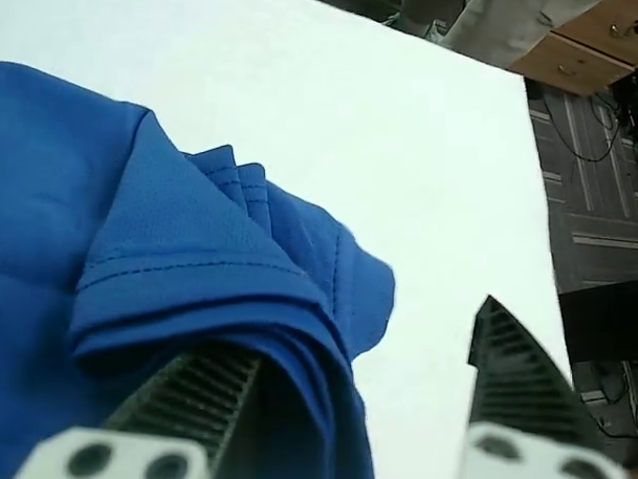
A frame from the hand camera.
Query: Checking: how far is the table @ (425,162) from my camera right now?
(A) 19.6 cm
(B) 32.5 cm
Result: B
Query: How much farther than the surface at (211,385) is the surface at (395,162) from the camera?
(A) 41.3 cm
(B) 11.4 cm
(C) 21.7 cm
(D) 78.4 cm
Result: C
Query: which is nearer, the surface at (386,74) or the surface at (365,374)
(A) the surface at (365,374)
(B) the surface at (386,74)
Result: A
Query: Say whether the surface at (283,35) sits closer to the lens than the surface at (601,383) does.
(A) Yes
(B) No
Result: A
